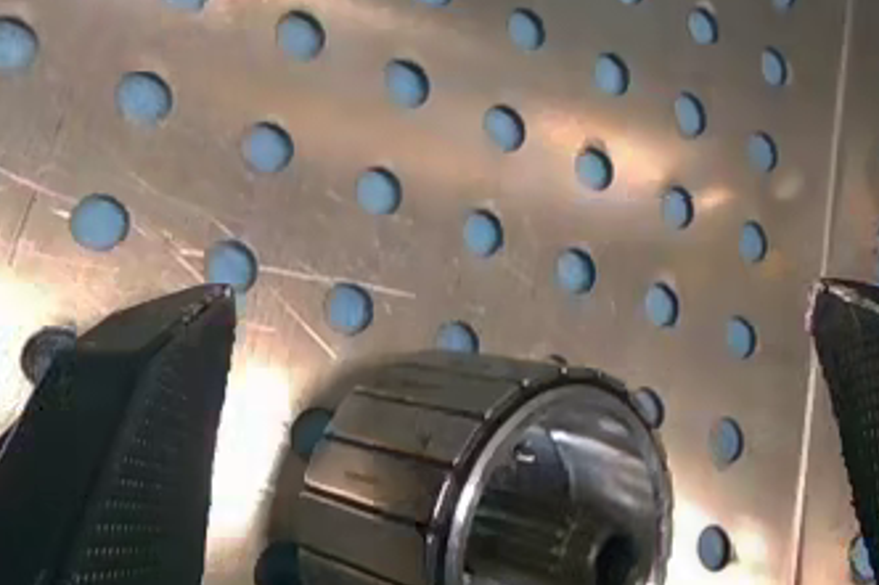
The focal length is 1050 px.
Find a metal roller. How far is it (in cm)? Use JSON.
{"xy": [424, 536], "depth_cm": 10.5}
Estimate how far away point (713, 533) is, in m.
0.165
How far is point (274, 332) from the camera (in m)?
0.134
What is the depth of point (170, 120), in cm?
13.3
